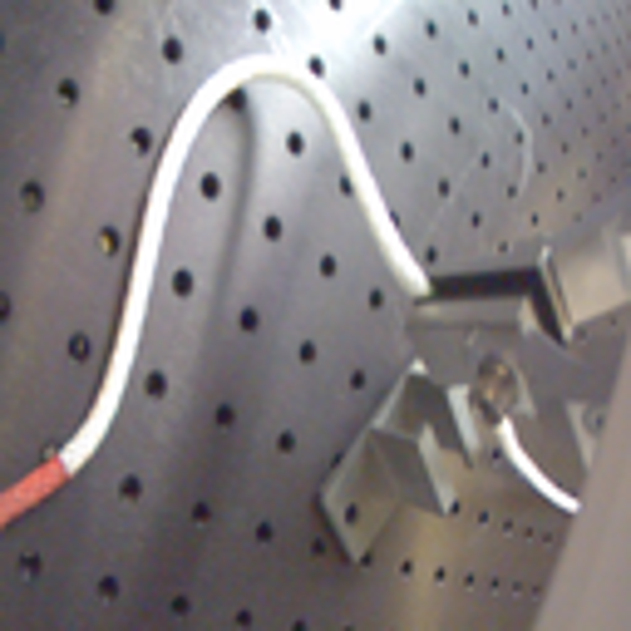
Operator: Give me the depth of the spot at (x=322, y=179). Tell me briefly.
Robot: 18.0 cm or so.
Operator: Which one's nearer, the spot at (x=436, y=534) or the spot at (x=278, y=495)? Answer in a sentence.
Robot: I'd say the spot at (x=278, y=495).
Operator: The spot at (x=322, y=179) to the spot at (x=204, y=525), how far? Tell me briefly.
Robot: Close to 9.6 cm.
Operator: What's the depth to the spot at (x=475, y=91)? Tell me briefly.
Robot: 22.9 cm or so.
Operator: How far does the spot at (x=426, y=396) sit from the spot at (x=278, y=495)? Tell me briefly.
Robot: Roughly 6.5 cm.
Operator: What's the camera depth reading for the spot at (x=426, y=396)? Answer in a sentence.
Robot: The spot at (x=426, y=396) sits about 19.9 cm away.
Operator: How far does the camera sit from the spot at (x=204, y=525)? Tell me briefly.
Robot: 15.7 cm.
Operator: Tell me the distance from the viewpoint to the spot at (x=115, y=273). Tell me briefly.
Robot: Depth: 13.9 cm.
